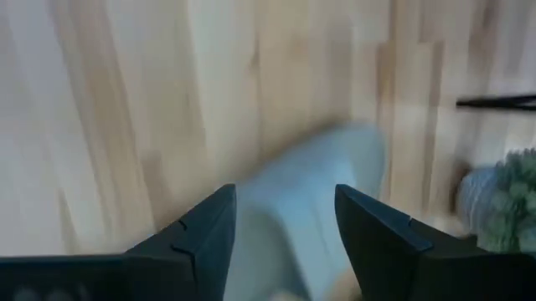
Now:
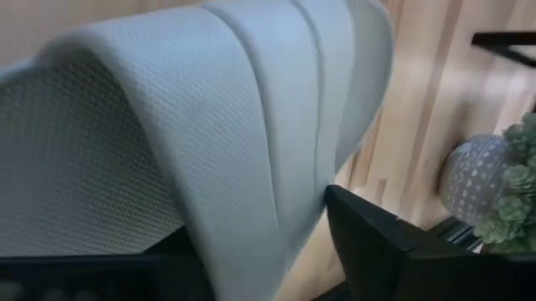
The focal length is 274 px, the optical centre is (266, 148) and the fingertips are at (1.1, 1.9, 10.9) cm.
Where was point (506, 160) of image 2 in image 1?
[497, 189]
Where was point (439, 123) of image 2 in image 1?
[442, 161]
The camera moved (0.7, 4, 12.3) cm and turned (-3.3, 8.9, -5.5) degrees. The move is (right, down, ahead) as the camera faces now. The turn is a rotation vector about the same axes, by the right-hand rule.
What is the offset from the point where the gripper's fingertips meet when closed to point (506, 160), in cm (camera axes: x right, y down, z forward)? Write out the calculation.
Match in image 1: (497, 189)
Lens distortion: small
Without the rotation = (497, 189) rotated by (3.3, -8.9, 5.5) degrees = (427, 187)
Disparity in x = 427 - 506 = -79 px
Pixels from centre = 427 - 266 = 161 px
Depth = (focal length × move right - pixels from centre × move ahead) / disparity = (274 × 0.7 - 161 × 12.3) / (-79) = (191.8 - 1980.3) / (-79) = -1788.5 / (-79) = 22.6 cm
Right of the camera ≈ 20.1 cm
Down from the camera ≈ 1.0 cm
From the fingertips = (right, down, depth) - fingertips = (20.1, 1.0, 22.6) - (1.1, 1.9, 10.9) = (19.0, -0.9, 11.7) cm
Between the fingers? no
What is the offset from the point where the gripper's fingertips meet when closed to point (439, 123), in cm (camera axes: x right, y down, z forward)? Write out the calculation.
Match in image 1: (442, 161)
Lens distortion: small
Without the rotation = (442, 161) rotated by (3.3, -8.9, 5.5) degrees = (386, 158)
Disparity in x = 386 - 439 = -53 px
Pixels from centre = 386 - 266 = 120 px
Depth = (focal length × move right - pixels from centre × move ahead) / disparity = (274 × 0.7 - 120 × 12.3) / (-53) = (191.8 - 1476) / (-53) = -1284.2 / (-53) = 24.2 cm
Right of the camera ≈ 15.4 cm
Down from the camera ≈ -2.3 cm
From the fingertips = (right, down, depth) - fingertips = (15.4, -2.3, 24.2) - (1.1, 1.9, 10.9) = (14.3, -4.2, 13.3) cm
Between the fingers? no
